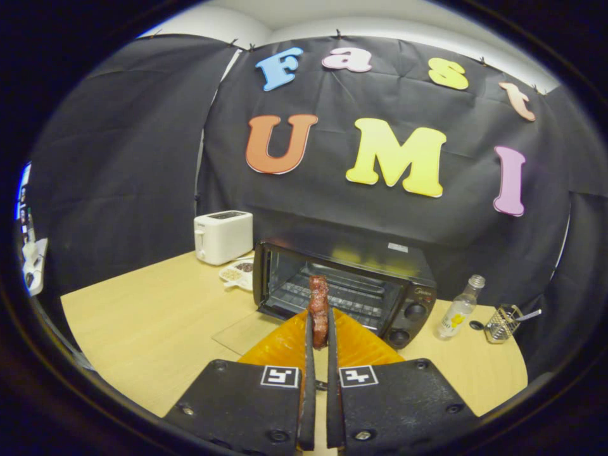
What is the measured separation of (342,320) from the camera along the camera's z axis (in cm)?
11.5

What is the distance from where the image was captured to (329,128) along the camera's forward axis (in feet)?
2.276

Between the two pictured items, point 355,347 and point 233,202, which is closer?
point 355,347

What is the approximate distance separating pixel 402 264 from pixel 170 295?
1.926ft

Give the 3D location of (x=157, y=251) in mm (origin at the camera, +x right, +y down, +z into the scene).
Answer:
(-700, 122, 777)

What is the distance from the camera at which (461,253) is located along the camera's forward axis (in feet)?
1.902

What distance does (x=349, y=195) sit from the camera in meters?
0.720

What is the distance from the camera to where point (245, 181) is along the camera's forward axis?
2.819 ft

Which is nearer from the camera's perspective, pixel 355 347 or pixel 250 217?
pixel 355 347

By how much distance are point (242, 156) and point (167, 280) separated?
2.138 ft

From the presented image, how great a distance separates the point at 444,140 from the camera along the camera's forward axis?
549mm

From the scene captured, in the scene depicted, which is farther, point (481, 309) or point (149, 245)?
point (149, 245)

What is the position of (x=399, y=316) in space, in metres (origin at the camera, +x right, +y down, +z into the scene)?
(0.170, 0.181, 0.305)

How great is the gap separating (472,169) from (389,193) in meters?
0.353

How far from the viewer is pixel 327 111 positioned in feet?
2.229

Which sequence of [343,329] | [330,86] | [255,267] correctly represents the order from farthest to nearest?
[330,86], [255,267], [343,329]

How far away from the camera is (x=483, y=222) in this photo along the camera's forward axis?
0.527 m

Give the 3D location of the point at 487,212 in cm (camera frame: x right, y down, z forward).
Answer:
(66.9, -7.1, 51.4)

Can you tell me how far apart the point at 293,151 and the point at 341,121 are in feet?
0.764

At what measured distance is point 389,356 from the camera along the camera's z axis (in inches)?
2.76

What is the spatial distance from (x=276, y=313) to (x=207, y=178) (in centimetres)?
86.6

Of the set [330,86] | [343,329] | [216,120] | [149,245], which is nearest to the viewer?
[343,329]

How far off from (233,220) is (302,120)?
1.705ft
